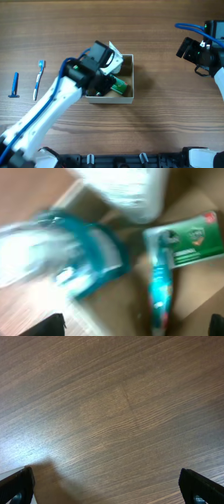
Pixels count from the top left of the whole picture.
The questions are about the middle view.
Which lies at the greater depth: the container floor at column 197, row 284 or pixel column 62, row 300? pixel column 62, row 300
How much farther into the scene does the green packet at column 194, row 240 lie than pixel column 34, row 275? 0.102 meters
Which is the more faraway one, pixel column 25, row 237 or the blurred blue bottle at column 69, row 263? the blurred blue bottle at column 69, row 263
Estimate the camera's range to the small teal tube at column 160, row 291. 0.211 meters
